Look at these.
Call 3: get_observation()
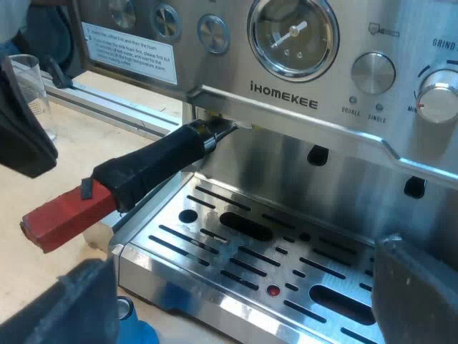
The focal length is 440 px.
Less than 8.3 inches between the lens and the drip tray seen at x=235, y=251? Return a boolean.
False
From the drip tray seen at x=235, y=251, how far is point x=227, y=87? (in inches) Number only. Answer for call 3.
7.6
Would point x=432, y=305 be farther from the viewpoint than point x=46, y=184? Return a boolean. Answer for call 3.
False
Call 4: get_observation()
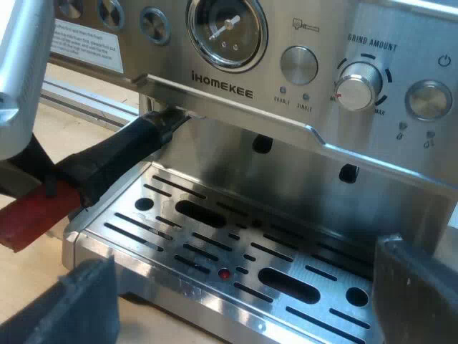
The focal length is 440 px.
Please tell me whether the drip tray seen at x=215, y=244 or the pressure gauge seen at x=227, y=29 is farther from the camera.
drip tray
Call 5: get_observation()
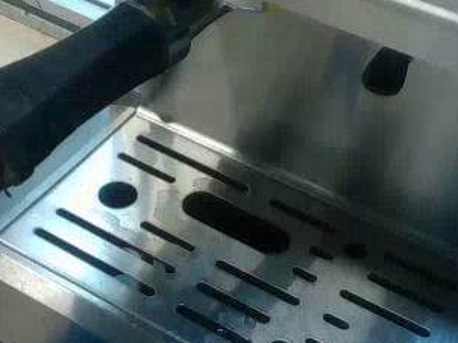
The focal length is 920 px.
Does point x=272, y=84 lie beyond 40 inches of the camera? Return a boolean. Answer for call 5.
False
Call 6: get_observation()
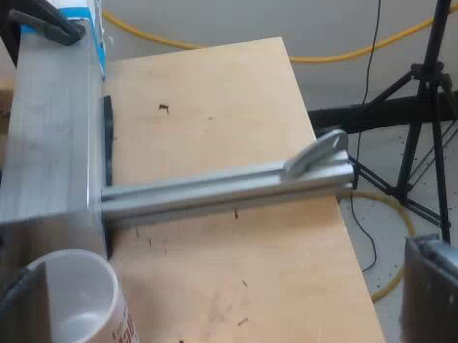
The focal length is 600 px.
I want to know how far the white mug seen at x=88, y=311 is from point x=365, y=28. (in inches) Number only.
41.1
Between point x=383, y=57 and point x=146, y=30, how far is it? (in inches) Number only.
21.8
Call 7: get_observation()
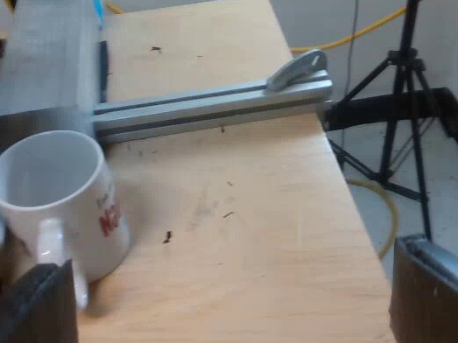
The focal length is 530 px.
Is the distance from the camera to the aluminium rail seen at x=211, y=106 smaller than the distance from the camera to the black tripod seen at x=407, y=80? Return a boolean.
True
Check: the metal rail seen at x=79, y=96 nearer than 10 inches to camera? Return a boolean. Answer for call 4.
False
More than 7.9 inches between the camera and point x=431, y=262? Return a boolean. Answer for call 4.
False
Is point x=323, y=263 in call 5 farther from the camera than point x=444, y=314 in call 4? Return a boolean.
True
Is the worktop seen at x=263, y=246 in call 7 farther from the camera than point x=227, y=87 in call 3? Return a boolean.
True
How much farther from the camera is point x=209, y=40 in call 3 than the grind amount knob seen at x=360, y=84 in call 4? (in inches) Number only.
1.5
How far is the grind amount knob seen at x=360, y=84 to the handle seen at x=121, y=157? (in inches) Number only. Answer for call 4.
6.4
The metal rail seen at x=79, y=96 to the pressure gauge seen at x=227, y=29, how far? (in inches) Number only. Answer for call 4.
18.7
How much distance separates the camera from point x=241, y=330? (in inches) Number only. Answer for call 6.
19.3
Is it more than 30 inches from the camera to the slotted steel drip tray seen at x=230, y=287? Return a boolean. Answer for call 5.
False
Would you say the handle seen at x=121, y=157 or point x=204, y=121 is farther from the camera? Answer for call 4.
point x=204, y=121
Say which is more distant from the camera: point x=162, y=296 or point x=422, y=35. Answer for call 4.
point x=162, y=296
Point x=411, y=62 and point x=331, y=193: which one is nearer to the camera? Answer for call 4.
point x=411, y=62
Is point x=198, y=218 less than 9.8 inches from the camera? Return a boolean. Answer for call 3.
False
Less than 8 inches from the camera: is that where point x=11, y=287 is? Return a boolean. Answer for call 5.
False
